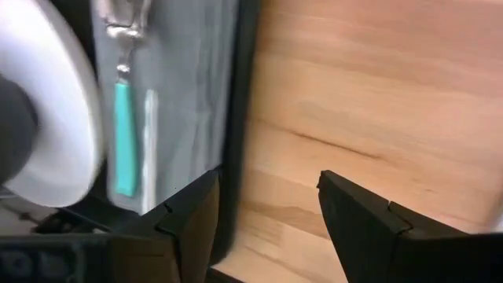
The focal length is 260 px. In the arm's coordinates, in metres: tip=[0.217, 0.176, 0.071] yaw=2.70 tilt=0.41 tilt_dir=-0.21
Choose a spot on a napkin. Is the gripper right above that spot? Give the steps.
Napkin: pixel (185, 93)
Spot straight below the gripper: (311, 120)
Error right in the picture ≈ -0.092 m
Error up in the picture ≈ 0.013 m
Picture right, in the arm's axes = (cos(yaw), sin(yaw)) = (cos(2.70), sin(2.70)) = (-0.904, 0.427)
Picture up, in the arm's axes = (-sin(yaw), cos(yaw)) = (-0.427, -0.904)
Move = error right × picture right + error up × picture up = -0.092 × (-0.904, 0.427) + 0.013 × (-0.427, -0.904) = (0.078, -0.051) m
Target = tip + move = (0.217, 0.176) + (0.078, -0.051) = (0.295, 0.125) m
Length of the move = √(0.078² + (-0.051)²) = 0.093 m
Lined up (within 0.02 m)? 0.093 ≥ 0.02, so no
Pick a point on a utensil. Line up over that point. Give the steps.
Utensil: pixel (126, 137)
Spot straight below the gripper: (311, 120)
Error right in the picture ≈ -0.159 m
Error up in the picture ≈ -0.033 m
Picture right, in the arm's axes = (cos(yaw), sin(yaw)) = (cos(2.70), sin(2.70)) = (-0.904, 0.427)
Picture up, in the arm's axes = (-sin(yaw), cos(yaw)) = (-0.427, -0.904)
Move = error right × picture right + error up × picture up = -0.159 × (-0.904, 0.427) + (-0.033) × (-0.427, -0.904) = (0.158, -0.038) m
Target = tip + move = (0.217, 0.176) + (0.158, -0.038) = (0.375, 0.138) m
Length of the move = √(0.158² + (-0.038)²) = 0.163 m
Lined up before moving (within 0.02 m)? 0.163 ≥ 0.02, so no
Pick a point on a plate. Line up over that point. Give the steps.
Plate: pixel (54, 118)
Spot straight below the gripper: (311, 120)
Error right in the picture ≈ -0.262 m
Error up in the picture ≈ -0.030 m
Picture right, in the arm's axes = (cos(yaw), sin(yaw)) = (cos(2.70), sin(2.70)) = (-0.904, 0.427)
Picture up, in the arm's axes = (-sin(yaw), cos(yaw)) = (-0.427, -0.904)
Move = error right × picture right + error up × picture up = -0.262 × (-0.904, 0.427) + (-0.030) × (-0.427, -0.904) = (0.250, -0.085) m
Target = tip + move = (0.217, 0.176) + (0.250, -0.085) = (0.467, 0.091) m
Length of the move = √(0.250² + (-0.085)²) = 0.264 m
Lined up before moving (within 0.02 m)? 0.264 ≥ 0.02, so no
